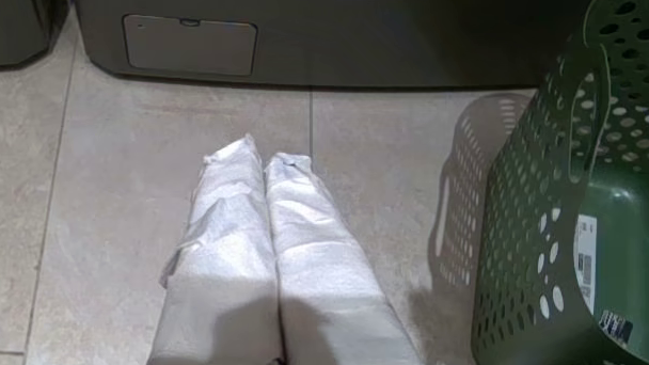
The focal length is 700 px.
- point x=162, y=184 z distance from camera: 35.8 inches.
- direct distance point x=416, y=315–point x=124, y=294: 14.5 inches.
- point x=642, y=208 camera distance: 38.8 inches.
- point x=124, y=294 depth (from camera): 33.0 inches.
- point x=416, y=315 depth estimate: 35.4 inches.
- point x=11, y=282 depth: 32.3 inches.
